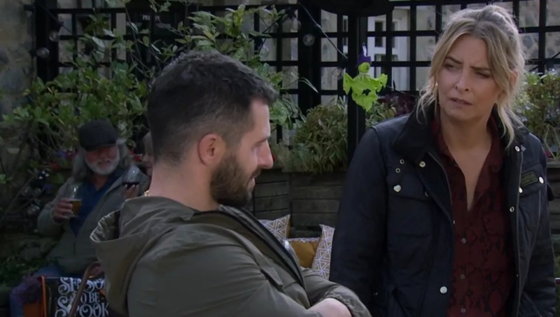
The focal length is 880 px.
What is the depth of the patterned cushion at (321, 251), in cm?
446.5
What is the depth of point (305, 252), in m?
4.547
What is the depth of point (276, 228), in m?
4.672
